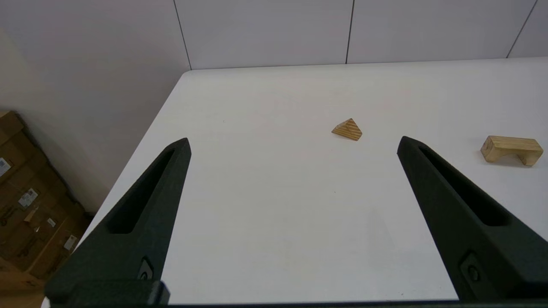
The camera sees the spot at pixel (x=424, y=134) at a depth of 18.7 inches.
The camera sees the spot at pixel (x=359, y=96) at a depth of 22.9 inches.
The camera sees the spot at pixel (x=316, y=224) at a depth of 13.5 inches.
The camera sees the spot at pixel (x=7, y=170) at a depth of 34.0 inches.
